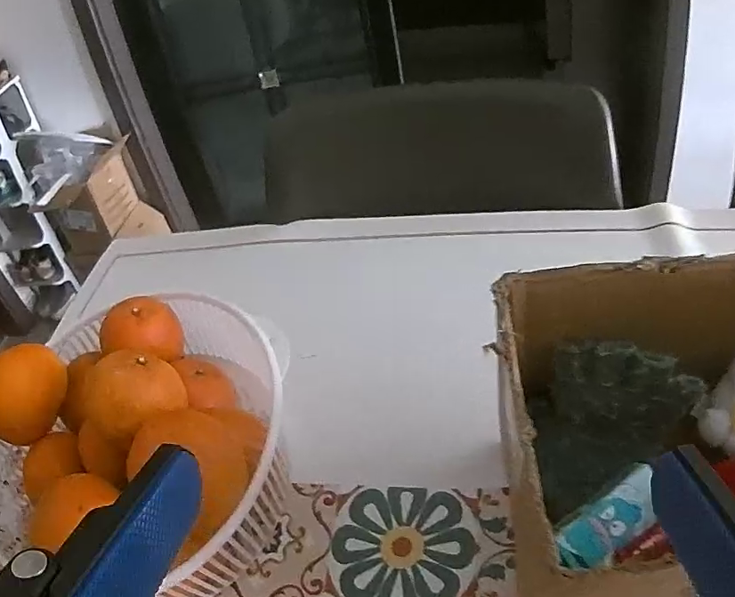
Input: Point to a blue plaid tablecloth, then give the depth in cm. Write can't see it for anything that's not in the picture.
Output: can't see it
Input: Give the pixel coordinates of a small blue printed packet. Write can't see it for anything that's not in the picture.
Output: (602,531)
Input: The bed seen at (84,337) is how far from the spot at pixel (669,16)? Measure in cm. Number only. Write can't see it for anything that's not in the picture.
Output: can't see it
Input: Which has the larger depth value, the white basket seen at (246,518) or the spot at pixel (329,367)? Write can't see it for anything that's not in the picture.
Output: spot at pixel (329,367)
